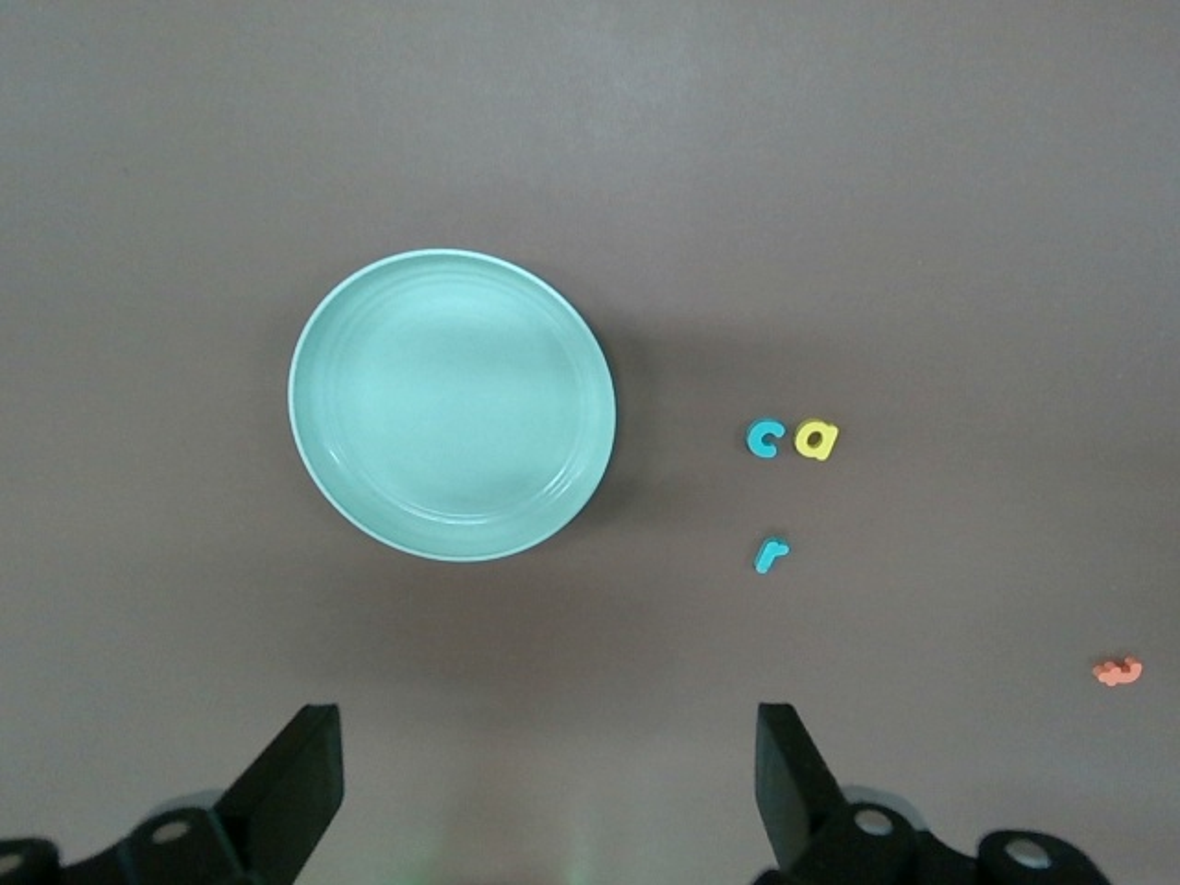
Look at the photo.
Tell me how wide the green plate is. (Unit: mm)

Roughly 196 mm

